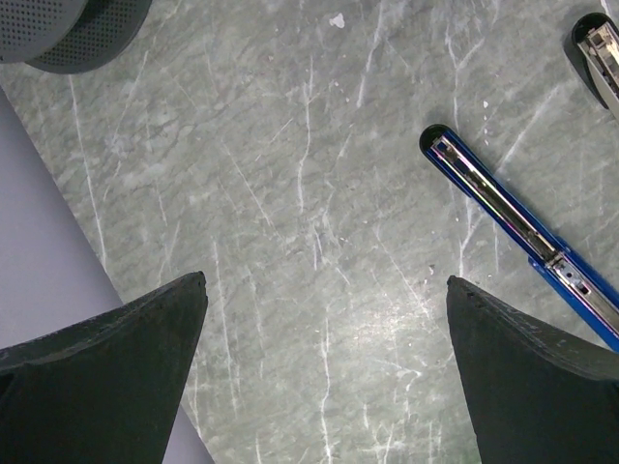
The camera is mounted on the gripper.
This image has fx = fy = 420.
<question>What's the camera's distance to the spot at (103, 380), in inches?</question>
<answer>3.5 in</answer>
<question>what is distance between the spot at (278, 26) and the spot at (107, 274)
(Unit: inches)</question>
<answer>11.9 in</answer>
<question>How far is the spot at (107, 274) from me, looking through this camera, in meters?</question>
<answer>0.454 m</answer>
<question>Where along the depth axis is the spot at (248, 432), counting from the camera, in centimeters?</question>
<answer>45.8 cm</answer>
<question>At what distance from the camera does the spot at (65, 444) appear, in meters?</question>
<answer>0.077 m</answer>
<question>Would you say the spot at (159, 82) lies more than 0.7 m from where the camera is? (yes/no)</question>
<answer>No</answer>
